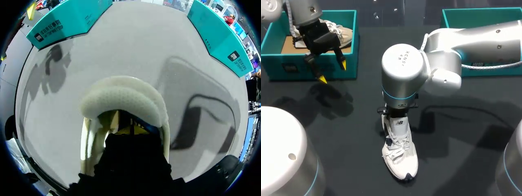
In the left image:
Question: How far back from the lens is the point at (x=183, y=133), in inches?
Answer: Close to 5.4 in.

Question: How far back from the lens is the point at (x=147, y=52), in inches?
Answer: Close to 6.9 in.

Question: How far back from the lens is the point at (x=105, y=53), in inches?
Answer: Close to 6.8 in.

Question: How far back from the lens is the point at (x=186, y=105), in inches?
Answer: Close to 5.9 in.

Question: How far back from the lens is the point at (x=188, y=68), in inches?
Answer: Close to 6.6 in.

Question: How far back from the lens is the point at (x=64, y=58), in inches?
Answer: Close to 6.9 in.

